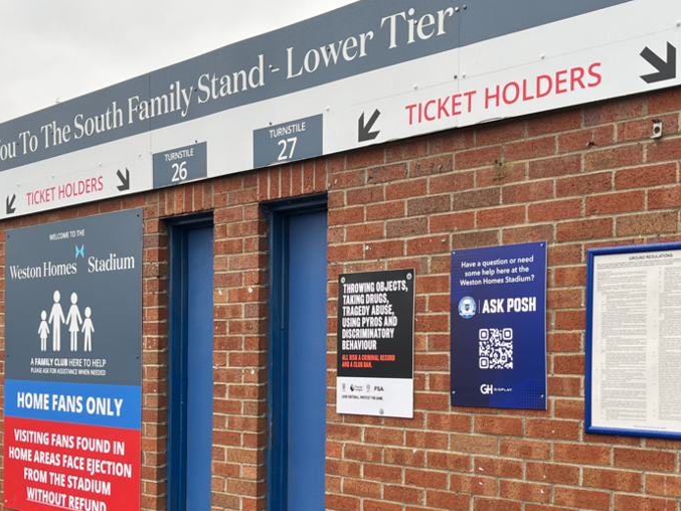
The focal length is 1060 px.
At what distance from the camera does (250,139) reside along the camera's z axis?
237 inches

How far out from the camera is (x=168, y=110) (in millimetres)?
6710

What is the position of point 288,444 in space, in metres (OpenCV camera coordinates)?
(-0.29, 1.06, 5.99)

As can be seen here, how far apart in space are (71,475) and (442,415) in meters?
3.48

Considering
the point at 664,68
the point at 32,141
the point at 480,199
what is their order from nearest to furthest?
the point at 664,68 → the point at 480,199 → the point at 32,141

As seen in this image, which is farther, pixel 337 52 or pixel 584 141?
pixel 337 52

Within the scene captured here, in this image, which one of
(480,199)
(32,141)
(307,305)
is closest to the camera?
(480,199)

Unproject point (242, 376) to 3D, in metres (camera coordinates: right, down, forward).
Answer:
(-0.56, 0.69, 6.05)

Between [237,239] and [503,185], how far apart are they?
78.9 inches

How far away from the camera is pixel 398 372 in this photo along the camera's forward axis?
508 centimetres

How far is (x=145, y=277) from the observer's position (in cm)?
682

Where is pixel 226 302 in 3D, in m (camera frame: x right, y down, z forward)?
(-0.66, 0.27, 6.21)

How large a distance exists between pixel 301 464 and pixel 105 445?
1826 millimetres

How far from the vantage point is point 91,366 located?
728cm

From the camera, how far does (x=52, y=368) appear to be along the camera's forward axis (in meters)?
7.61

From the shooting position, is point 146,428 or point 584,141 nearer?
point 584,141

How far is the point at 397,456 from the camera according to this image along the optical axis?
5.08m

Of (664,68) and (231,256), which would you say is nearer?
(664,68)

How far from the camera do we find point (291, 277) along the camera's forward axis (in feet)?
19.7

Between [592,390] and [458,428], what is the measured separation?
2.56ft

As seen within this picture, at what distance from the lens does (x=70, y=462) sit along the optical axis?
7.34 m

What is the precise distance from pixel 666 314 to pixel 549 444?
780 millimetres

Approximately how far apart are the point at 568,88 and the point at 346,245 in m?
1.56
